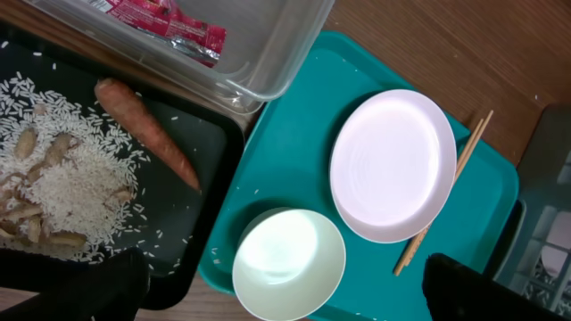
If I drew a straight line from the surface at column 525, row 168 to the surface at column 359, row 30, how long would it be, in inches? 13.5 in
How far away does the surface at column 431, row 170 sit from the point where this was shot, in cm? 38.7 cm
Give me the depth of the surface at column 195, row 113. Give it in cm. 27.9 cm
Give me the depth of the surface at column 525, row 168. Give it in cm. 44.0 cm
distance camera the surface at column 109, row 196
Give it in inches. 10.4 in
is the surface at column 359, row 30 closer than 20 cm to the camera no
